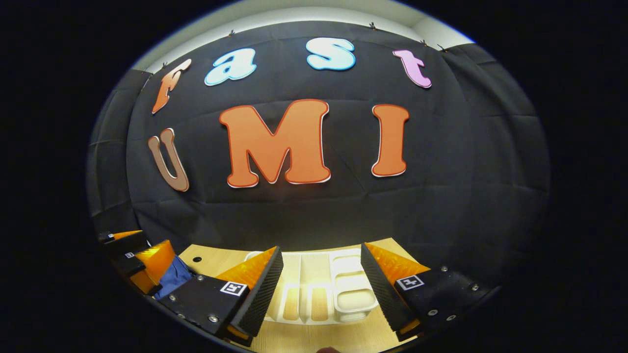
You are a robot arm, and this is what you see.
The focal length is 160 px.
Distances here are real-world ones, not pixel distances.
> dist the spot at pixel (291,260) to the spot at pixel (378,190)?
~40.0 centimetres
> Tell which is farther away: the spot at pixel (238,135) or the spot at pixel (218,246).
the spot at pixel (218,246)
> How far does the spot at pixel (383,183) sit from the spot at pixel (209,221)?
~73.0 centimetres
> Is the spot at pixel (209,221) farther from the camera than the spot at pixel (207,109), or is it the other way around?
the spot at pixel (209,221)
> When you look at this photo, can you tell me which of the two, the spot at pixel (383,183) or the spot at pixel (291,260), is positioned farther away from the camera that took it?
the spot at pixel (383,183)
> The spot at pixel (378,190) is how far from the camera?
~55.1 centimetres
